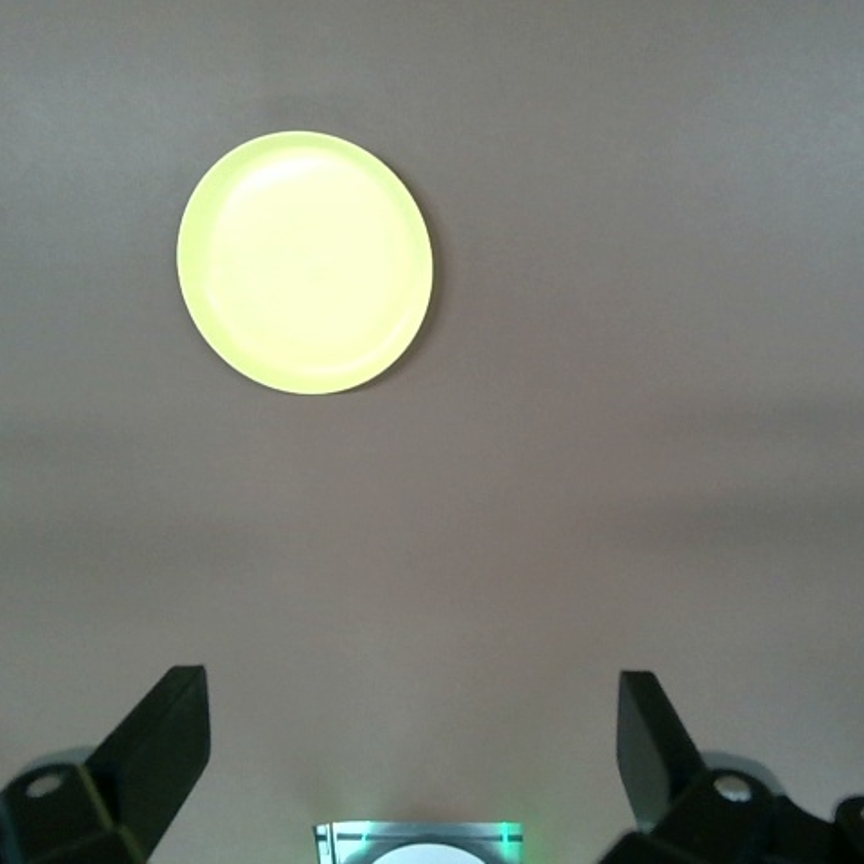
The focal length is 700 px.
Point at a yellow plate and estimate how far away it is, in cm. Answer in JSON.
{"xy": [305, 243], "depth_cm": 51.1}
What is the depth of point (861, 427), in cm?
53.9
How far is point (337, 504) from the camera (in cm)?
56.7
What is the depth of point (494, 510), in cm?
56.5
